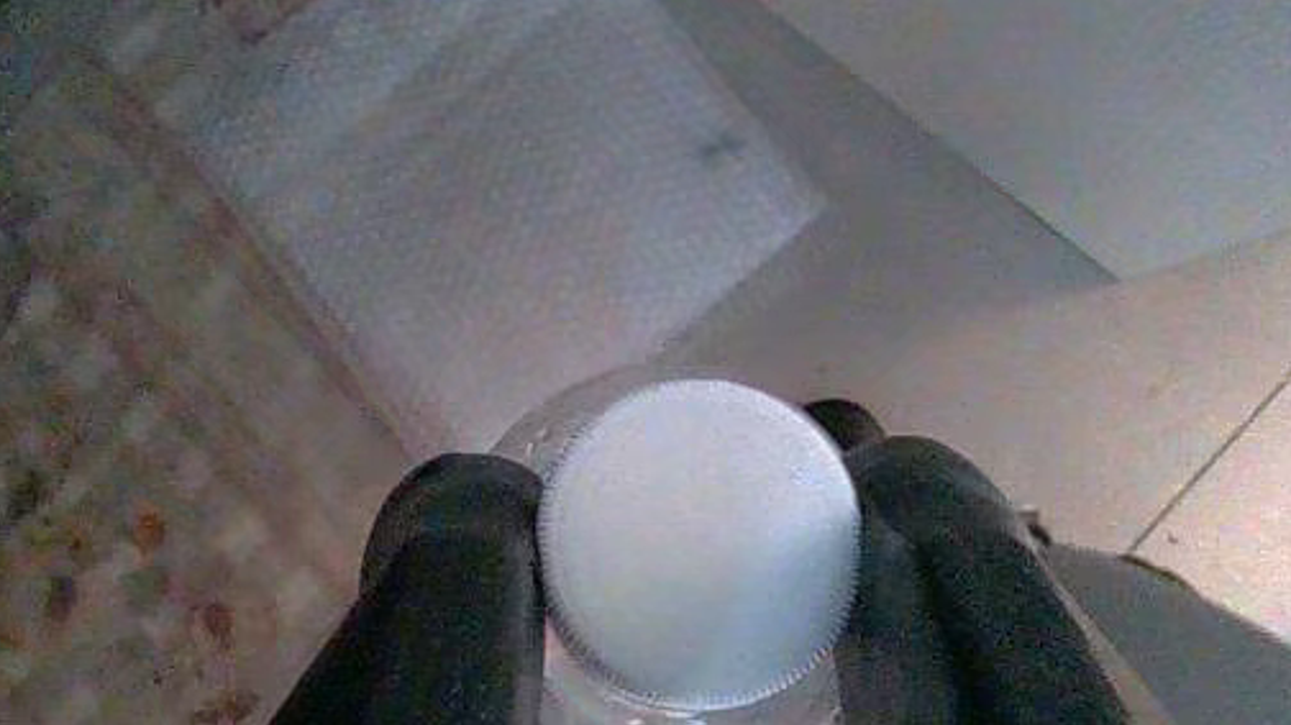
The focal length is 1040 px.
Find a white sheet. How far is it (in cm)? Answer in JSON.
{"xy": [477, 160], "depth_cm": 62.3}
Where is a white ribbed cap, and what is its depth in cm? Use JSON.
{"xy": [698, 541], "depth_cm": 8.6}
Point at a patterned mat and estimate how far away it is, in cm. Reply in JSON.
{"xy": [16, 470], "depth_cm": 68.8}
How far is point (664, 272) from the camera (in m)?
0.611
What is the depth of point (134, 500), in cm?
67.7
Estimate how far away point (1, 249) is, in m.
0.679
